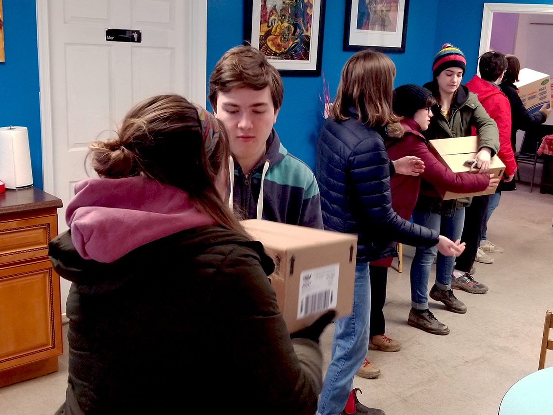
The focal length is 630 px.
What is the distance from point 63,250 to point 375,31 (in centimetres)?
426

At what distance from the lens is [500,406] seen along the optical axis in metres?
1.70

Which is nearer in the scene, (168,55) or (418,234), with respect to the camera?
(418,234)

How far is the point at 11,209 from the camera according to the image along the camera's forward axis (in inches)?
115

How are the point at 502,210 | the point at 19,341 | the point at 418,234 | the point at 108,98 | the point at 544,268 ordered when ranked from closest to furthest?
the point at 418,234
the point at 19,341
the point at 108,98
the point at 544,268
the point at 502,210

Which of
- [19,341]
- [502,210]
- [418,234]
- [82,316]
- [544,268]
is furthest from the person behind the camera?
[502,210]

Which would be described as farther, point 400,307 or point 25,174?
point 400,307

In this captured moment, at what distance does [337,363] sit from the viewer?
256 cm

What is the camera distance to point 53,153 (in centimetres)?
355

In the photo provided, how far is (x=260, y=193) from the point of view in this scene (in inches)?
68.5

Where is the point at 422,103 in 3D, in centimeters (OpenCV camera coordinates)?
(69, -49, 296)

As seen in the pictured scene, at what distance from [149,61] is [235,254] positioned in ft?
9.89

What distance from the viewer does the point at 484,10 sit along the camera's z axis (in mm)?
5236

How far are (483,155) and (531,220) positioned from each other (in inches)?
141

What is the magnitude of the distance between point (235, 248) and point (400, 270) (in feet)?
13.4

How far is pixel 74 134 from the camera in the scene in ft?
11.8

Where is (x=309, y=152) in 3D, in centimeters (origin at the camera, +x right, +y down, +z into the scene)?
(24, -41, 468)

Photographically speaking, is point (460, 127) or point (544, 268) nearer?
point (460, 127)

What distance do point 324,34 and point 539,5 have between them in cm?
185

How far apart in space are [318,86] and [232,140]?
3.01 metres

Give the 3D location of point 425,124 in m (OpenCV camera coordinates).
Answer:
(0.72, -0.40, 3.03)

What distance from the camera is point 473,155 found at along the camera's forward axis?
344cm

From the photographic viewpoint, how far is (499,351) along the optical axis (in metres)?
3.60
